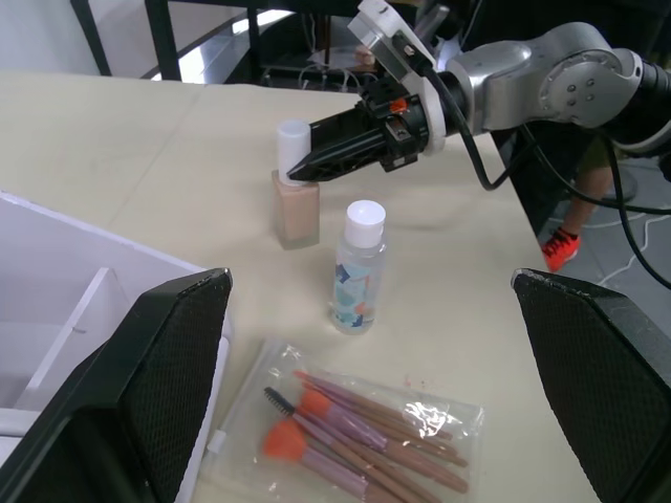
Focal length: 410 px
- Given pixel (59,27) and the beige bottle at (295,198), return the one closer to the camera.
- The beige bottle at (295,198) is nearer the lens.
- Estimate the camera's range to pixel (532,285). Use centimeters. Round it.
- Somewhere near 9 cm.
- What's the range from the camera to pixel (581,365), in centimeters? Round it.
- It's about 8 cm away.
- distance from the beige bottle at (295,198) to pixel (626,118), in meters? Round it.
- My estimate is 0.26 m.
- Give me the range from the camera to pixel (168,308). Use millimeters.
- About 71 mm.
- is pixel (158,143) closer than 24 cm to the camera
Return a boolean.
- False
